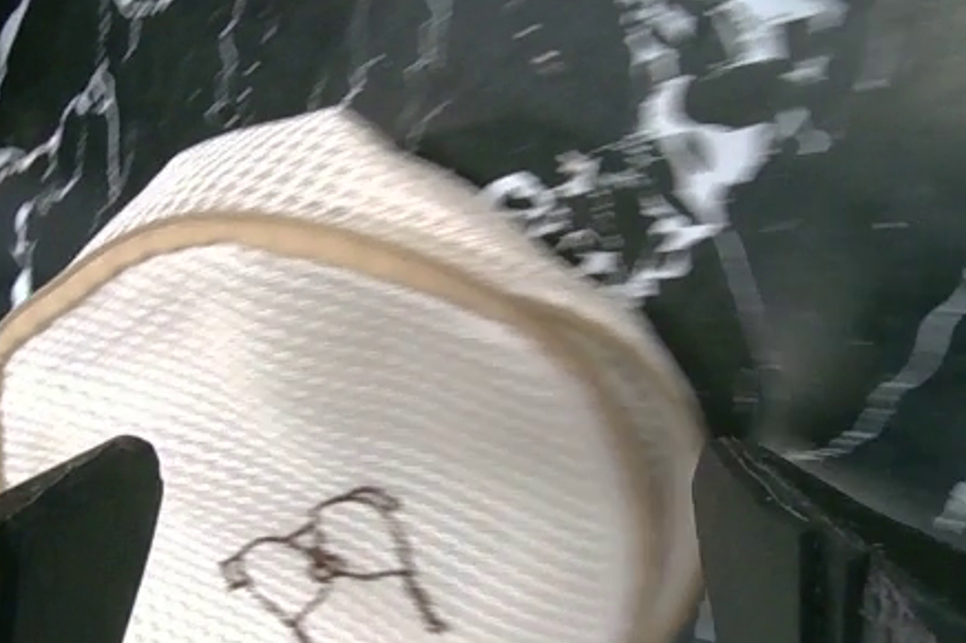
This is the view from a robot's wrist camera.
**How far must I translate sideways so my jaws align with the dark-brown line drawing?
1: 2.5 centimetres to the left
2: 2.5 centimetres to the right**
1: 2.5 centimetres to the left

**I need the approach-axis distance from the fingertips to the dark-brown line drawing.**
1.9 centimetres

